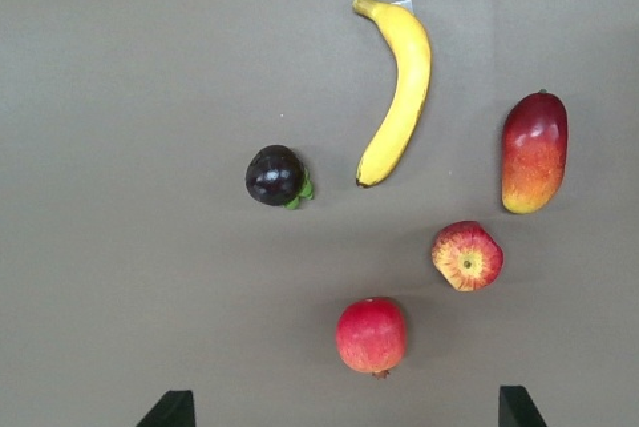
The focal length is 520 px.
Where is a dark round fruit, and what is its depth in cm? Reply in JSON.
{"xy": [276, 172], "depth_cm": 51.2}
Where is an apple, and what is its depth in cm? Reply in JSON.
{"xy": [465, 253], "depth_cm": 50.7}
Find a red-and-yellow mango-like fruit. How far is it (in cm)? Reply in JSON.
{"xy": [536, 123], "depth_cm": 48.4}
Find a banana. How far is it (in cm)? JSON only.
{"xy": [403, 32], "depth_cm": 50.0}
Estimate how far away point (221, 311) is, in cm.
59.8
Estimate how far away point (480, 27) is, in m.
0.523
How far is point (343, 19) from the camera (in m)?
0.530
